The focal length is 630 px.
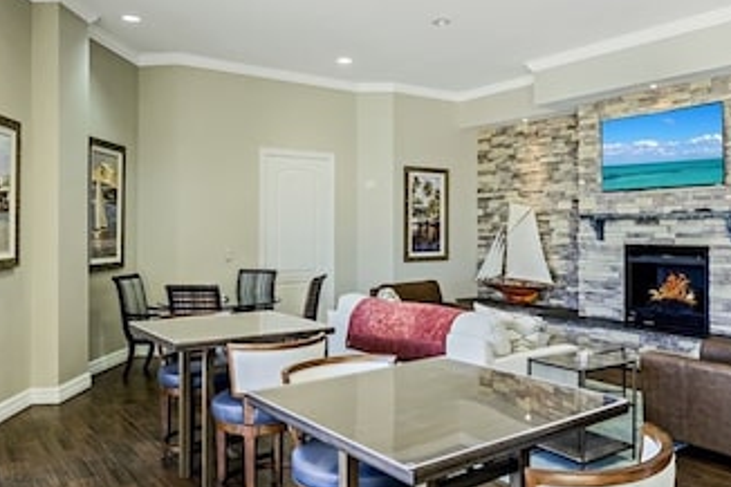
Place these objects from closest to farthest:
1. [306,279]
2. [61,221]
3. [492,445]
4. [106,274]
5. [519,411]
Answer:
[492,445] < [519,411] < [61,221] < [106,274] < [306,279]

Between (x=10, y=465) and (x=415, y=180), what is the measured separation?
563 centimetres

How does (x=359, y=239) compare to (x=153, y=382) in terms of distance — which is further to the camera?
(x=359, y=239)

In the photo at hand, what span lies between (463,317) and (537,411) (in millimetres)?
2365

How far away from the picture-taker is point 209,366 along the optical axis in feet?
11.4

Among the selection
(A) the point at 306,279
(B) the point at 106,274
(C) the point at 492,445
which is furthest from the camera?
(A) the point at 306,279

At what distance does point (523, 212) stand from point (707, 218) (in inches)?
104

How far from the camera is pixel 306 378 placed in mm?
2622

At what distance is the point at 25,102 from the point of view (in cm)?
509

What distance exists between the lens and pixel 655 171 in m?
6.19

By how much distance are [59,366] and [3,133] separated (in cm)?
182

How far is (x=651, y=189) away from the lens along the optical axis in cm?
627

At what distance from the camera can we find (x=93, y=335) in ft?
20.9

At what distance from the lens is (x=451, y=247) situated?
28.7ft

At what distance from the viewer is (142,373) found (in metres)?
6.36

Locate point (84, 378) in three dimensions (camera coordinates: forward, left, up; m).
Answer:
(5.62, 2.36, -1.14)

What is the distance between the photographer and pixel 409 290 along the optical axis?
727 centimetres

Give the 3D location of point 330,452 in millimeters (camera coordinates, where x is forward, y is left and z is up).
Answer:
(2346, 118, -768)

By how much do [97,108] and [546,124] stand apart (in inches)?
206

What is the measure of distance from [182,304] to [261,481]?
2.84m

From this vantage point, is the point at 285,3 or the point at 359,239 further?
the point at 359,239

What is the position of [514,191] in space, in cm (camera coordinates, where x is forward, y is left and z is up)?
(848, -208, 71)

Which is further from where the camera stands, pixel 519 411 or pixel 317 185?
pixel 317 185
